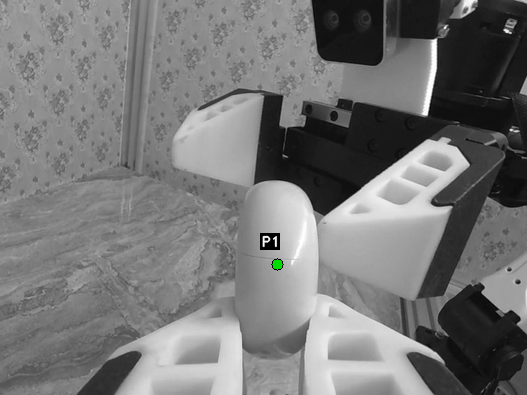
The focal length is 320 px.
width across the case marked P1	1.9 centimetres.
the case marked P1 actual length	4.2 centimetres.
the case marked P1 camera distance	7.2 centimetres.
